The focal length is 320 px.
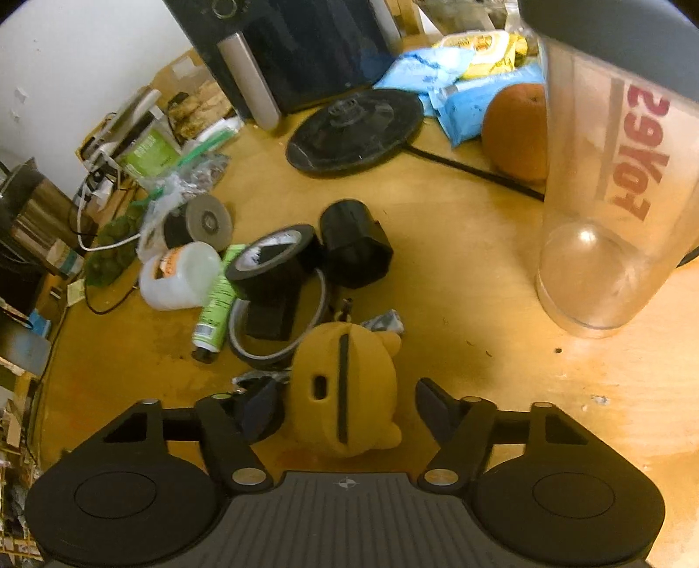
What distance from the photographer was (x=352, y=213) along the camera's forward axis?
8.17 inches

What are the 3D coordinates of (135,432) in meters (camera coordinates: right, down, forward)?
(-0.058, 0.035, 0.072)

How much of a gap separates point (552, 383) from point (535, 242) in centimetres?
9.5

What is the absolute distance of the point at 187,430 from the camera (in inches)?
3.25

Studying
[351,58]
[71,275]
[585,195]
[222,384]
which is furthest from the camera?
[71,275]

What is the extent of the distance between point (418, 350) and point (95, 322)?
0.435 metres

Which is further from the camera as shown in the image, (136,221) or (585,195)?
(136,221)

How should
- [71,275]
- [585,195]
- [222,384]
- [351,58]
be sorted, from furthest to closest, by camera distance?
1. [71,275]
2. [351,58]
3. [222,384]
4. [585,195]

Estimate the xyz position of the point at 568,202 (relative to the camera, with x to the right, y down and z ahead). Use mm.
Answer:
(87, -40, 102)

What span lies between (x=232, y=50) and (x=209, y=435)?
0.372 metres

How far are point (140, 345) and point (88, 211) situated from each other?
604 mm

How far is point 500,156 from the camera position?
206mm

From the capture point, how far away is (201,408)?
0.288 feet

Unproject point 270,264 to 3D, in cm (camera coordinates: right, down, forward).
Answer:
(-4.9, -2.6, 20.9)

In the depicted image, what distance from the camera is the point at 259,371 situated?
0.691ft

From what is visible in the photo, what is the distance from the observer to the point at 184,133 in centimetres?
52.7

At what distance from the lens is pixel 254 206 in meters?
0.323

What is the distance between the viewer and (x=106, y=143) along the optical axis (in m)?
0.334

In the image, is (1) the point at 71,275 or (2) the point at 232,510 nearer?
(2) the point at 232,510

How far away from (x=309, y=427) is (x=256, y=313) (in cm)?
10.4

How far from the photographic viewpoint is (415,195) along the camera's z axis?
246 millimetres

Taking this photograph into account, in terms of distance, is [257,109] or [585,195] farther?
[257,109]

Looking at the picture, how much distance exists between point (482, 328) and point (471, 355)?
0.018 meters
